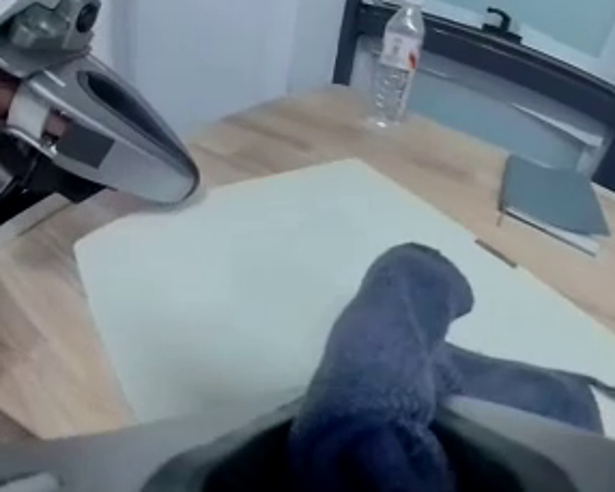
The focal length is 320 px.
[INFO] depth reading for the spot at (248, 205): 23 centimeters
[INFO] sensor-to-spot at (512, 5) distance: 67 centimeters
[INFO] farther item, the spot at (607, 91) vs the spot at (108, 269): The spot at (607, 91)
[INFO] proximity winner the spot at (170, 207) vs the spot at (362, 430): The spot at (362, 430)
